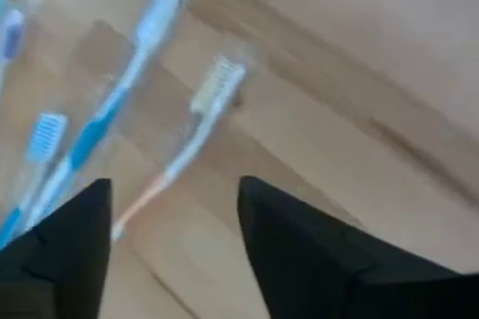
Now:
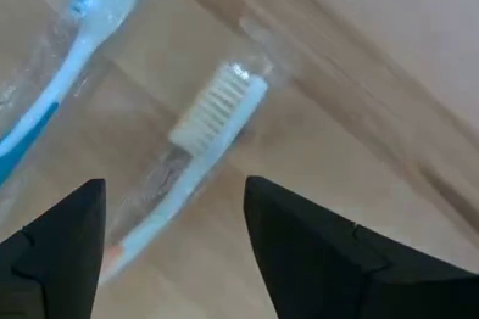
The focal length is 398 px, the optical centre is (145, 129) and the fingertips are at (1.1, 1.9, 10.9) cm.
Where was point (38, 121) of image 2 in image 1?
[116, 100]
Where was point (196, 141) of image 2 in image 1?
[204, 107]
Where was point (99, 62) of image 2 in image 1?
[151, 65]
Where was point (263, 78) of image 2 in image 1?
[243, 67]
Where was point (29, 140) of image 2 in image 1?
[113, 112]
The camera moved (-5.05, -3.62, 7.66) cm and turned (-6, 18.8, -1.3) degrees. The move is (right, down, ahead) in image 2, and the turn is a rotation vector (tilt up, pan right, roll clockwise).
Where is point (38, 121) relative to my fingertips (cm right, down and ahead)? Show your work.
Same point in image 1: (116, 100)
Lens distortion: small
Without the rotation = (116, 100) rotated by (6, -18.8, 1.3) degrees = (-24, 51)
Disparity in y = 51 - 121 = -70 px
Pixels from centre = 51 - 129 = -78 px
Depth = (focal length * move down - pixels from centre * move ahead) / disparity = (398 * (-3.62) - (-78) * 7.66) / (-70) = (-1440.76 - (-597.48)) / (-70) = -843.28 / (-70) = 12.0 cm
Right of the camera = (x - centre x) * depth / focal length = (38 - 145) * 12.0 / 398 = -3.2 cm
Down from the camera = (y - centre y) * depth / focal length = (121 - 129) * 12.0 / 398 = -0.2 cm
From the fingertips = (right, down, depth) - fingertips = (-3.2, -0.2, 12.0) - (1.1, 1.9, 10.9) = (-4.3, -2.1, 1.1) cm
Between the fingers? no
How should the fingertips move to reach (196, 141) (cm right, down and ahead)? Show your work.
Same point in image 1: (204, 107)
Lens distortion: small
Without the rotation = (204, 107) rotated by (6, -18.8, 1.3) degrees = (73, 64)
Disparity in x = 73 - 196 = -123 px
Pixels from centre = 73 - 145 = -72 px
Depth = (focal length * move right - pixels from centre * move ahead) / disparity = (398 * (-5.05) - (-72) * 7.66) / (-123) = (-2009.9 - (-551.52)) / (-123) = -1458.38 / (-123) = 11.9 cm
Right of the camera = (x - centre x) * depth / focal length = (196 - 145) * 11.9 / 398 = 1.5 cm
Down from the camera = (y - centre y) * depth / focal length = (141 - 129) * 11.9 / 398 = 0.4 cm
From the fingertips = (right, down, depth) - fingertips = (1.5, 0.4, 11.9) - (1.1, 1.9, 10.9) = (0.4, -1.5, 1.0) cm
Between the fingers? maybe
